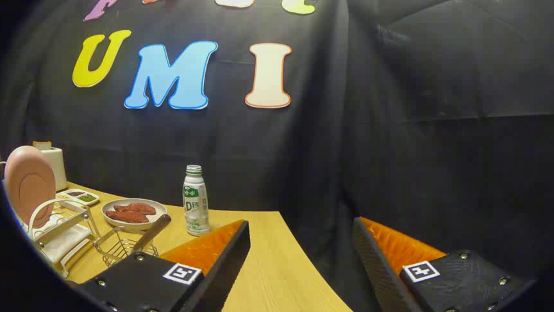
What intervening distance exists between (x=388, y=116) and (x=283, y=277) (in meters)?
0.561

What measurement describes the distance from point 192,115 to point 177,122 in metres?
0.059

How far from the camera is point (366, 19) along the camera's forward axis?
1.965 feet

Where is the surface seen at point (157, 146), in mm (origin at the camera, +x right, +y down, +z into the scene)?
(-420, -28, 652)

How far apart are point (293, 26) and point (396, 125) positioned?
63.0 cm

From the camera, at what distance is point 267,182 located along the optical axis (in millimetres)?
731

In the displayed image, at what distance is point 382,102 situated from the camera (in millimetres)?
582

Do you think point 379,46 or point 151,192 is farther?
point 151,192

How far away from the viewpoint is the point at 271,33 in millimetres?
712

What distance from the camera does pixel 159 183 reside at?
0.653 metres

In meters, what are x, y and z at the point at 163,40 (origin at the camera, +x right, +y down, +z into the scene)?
(-0.479, -0.503, 0.628)

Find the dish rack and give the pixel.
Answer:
(56, 230)

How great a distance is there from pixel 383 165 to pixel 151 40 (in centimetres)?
102.3

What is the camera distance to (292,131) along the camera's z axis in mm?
740

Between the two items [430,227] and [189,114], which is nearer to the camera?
[430,227]

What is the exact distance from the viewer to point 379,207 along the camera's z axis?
0.591m

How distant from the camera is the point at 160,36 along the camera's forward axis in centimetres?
62.4

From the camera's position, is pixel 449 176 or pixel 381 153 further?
pixel 381 153
